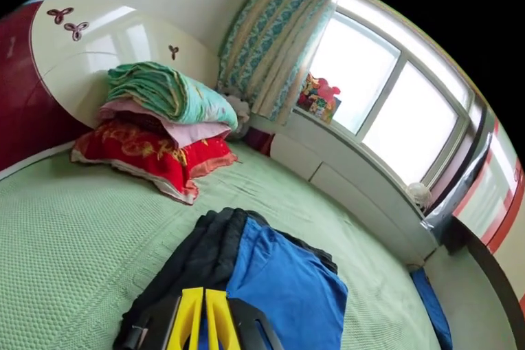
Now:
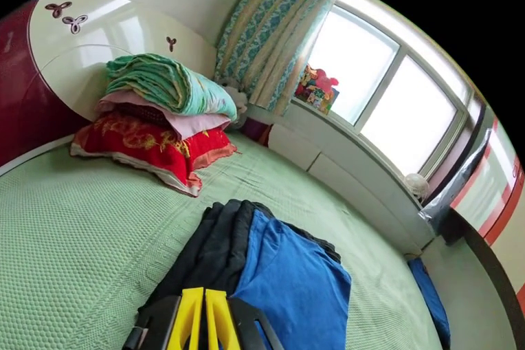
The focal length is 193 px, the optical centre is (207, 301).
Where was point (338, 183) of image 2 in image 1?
[340, 193]
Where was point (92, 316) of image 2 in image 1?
[77, 320]
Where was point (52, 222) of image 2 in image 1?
[47, 227]
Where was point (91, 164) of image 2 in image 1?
[91, 171]
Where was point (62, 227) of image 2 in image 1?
[56, 232]
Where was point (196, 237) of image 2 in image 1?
[184, 244]
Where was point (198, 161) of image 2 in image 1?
[196, 170]
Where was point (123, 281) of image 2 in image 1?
[110, 287]
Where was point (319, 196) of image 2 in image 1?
[320, 206]
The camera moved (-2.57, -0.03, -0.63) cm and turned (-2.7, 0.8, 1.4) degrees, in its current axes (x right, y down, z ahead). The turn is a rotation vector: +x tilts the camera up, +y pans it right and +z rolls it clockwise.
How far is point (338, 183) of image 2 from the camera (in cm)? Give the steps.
In image 1: (340, 193)
Lens distortion: too large to triangulate
Depth by eye ≈ 121.7 cm
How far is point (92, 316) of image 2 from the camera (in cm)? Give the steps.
In image 1: (77, 320)
Lens distortion: too large to triangulate
Depth by eye ≈ 23.4 cm
